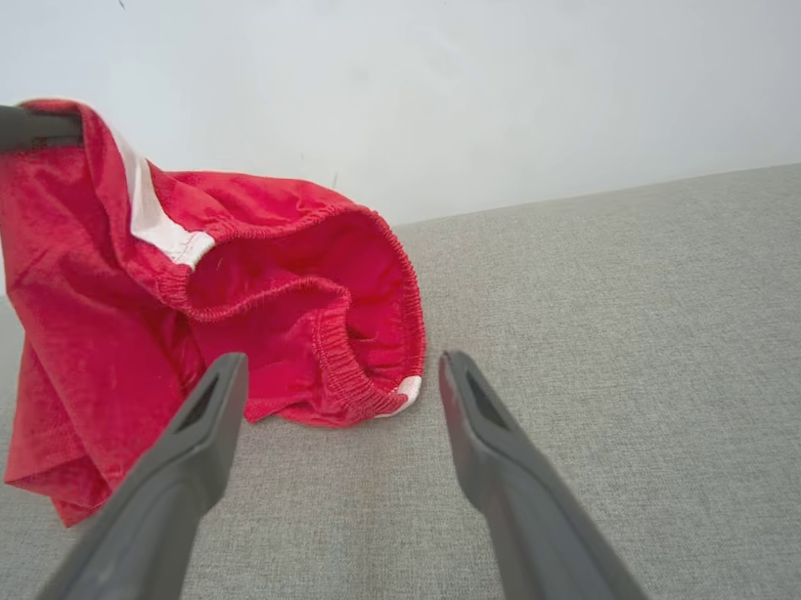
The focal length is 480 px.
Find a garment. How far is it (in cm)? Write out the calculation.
Pixel: (178, 269)
Edge pixels: (18, 314), (418, 296)
Apparent size = √((418 − 18)² + (314 − 296)²) = 400 px
True size ≈ 18.4 cm
Distance from the camera = focal length × true size ÷ apparent size = 480 × 18.4 ÷ 400 = 22.1 cm
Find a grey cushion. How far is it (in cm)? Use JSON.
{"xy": [734, 313], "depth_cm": 25.8}
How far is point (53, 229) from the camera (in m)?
0.20
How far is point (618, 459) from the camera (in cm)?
20.6
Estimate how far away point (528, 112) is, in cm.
53.8
